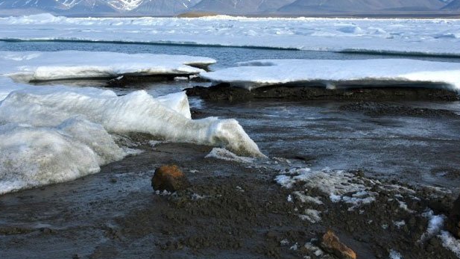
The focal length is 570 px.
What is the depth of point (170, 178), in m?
5.137
